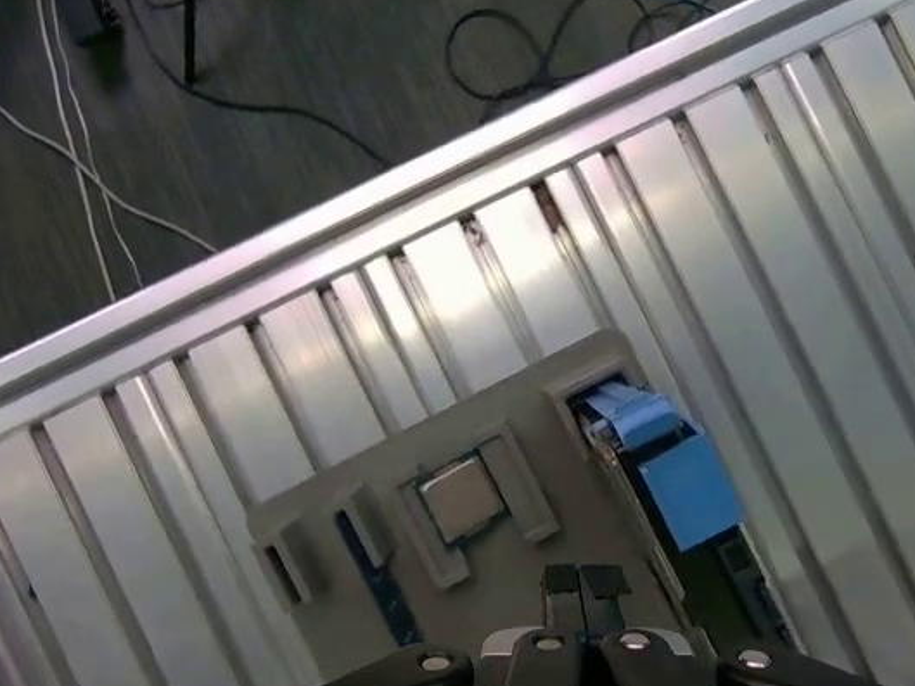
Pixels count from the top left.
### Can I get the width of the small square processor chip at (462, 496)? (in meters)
0.033 meters

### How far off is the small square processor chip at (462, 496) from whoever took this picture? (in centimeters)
32.5 centimeters

